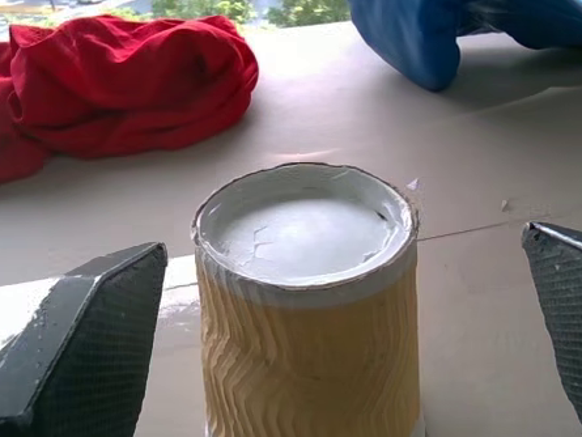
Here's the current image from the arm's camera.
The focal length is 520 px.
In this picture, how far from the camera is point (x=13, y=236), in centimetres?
26.9 centimetres
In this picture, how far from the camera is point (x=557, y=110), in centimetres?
35.3 centimetres
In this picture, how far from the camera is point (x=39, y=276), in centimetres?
23.6 centimetres
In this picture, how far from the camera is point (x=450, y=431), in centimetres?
15.6 centimetres
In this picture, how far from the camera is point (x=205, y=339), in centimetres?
12.5 centimetres
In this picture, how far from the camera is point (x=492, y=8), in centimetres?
35.3 centimetres
